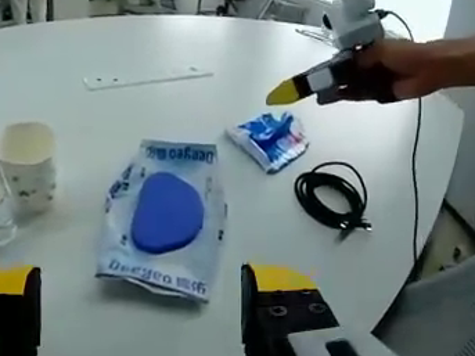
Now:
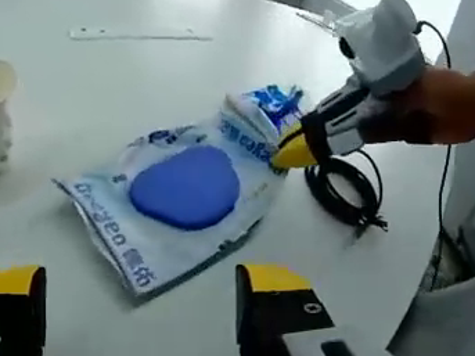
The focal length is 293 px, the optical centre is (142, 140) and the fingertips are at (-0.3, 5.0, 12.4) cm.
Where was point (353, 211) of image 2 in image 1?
[338, 217]
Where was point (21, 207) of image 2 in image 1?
[65, 233]
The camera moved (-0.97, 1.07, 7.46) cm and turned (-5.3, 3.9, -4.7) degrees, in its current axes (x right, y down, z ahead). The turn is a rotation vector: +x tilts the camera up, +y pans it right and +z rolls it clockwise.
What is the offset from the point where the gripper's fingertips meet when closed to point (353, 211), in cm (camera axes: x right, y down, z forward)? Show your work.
Same point in image 1: (338, 217)
Lens distortion: too large to triangulate
Estimated depth: about 24.7 cm
Right of the camera: about 22.7 cm
Down from the camera: about 7.6 cm
From the fingertips = (right, down, depth) - fingertips = (22.7, 7.6, 24.7) - (-0.3, 5.0, 12.4) = (23.0, 2.6, 12.3) cm
Would closing now pinch that exact spot? no
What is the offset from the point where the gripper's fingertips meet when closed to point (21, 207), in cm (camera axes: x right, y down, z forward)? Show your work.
Same point in image 1: (65, 233)
Lens distortion: too large to triangulate
Estimated depth: about 20.5 cm
Right of the camera: about -9.2 cm
Down from the camera: about 5.1 cm
From the fingertips = (right, down, depth) - fingertips = (-9.2, 5.1, 20.5) - (-0.3, 5.0, 12.4) = (-8.9, 0.1, 8.1) cm
Would closing now pinch that exact spot? no
